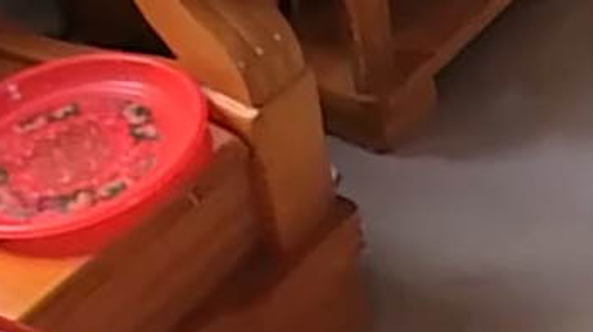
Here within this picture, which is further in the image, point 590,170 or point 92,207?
point 590,170

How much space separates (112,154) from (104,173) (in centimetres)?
2.9

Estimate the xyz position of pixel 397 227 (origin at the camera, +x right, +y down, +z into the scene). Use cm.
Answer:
(12.3, 7.5, 132.2)

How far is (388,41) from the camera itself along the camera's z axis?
1.228 meters

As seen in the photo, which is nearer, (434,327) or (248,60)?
(248,60)

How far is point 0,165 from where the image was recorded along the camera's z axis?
3.046 ft

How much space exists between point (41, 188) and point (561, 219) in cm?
67.4

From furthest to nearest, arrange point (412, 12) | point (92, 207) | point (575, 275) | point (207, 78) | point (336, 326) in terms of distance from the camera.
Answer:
point (412, 12), point (575, 275), point (336, 326), point (207, 78), point (92, 207)

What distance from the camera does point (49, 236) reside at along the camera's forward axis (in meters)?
0.832

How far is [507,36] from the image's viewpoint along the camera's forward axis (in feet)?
5.533

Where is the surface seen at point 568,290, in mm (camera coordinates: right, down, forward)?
(316, 145, 1259)

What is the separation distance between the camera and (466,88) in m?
1.422

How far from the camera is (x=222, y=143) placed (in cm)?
90.4

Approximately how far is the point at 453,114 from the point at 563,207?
0.188 meters

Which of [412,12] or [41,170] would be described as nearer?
[41,170]

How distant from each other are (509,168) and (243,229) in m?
0.490

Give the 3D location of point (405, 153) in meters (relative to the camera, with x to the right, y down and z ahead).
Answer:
(0.136, -0.016, 1.345)

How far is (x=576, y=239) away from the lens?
1287 millimetres

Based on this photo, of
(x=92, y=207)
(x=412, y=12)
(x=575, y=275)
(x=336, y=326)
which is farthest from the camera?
(x=412, y=12)

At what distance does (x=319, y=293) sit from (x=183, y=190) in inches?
8.82

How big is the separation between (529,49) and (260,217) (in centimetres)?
85.1

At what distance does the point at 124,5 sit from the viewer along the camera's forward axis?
1.566m

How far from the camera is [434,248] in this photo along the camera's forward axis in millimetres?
1310
